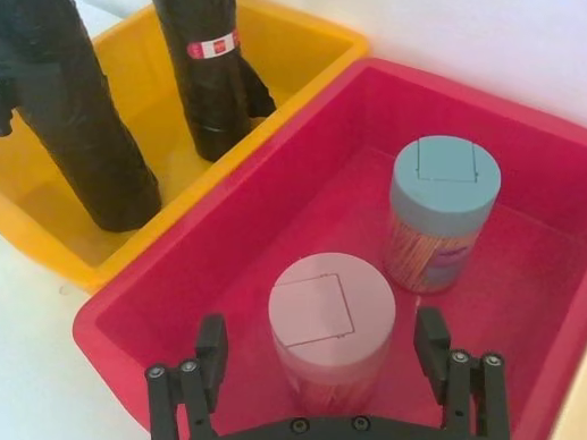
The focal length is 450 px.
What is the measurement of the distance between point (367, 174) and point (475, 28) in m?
0.111

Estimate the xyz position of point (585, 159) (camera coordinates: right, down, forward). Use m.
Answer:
(0.156, -0.032, 0.234)

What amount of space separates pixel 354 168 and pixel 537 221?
0.125m

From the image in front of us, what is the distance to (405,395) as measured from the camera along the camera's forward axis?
0.743ft

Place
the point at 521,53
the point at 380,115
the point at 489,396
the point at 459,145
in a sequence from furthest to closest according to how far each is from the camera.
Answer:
the point at 380,115
the point at 521,53
the point at 459,145
the point at 489,396

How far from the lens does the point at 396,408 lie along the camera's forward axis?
223 mm

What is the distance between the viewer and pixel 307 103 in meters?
0.269

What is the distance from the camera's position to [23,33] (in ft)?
0.623

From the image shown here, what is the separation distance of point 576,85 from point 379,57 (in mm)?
128

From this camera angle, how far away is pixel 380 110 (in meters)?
0.302

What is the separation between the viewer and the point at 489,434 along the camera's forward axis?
0.384 feet

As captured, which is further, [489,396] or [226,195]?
[226,195]

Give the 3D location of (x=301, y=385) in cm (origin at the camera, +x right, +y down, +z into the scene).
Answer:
(0.3, 6.8, 18.1)

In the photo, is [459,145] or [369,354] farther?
[459,145]

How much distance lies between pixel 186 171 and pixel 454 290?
0.678 feet

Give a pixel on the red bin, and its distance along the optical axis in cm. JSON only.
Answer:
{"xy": [573, 195], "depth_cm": 25.2}

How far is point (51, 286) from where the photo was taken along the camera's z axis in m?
0.283

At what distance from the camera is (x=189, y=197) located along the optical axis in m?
0.227
